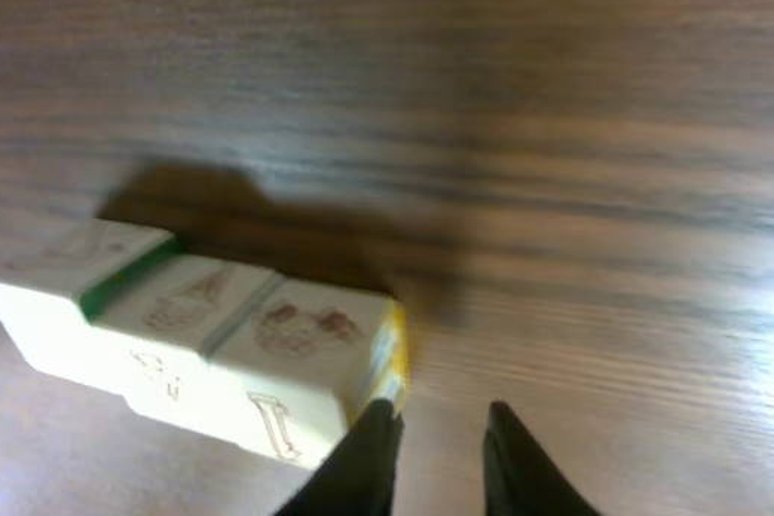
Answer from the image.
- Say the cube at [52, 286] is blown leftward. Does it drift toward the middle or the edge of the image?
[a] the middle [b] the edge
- b
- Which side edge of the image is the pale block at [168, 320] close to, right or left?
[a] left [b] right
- a
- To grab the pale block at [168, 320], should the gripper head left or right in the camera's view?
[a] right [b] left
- b
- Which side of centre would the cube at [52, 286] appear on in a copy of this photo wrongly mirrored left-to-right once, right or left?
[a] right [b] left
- a
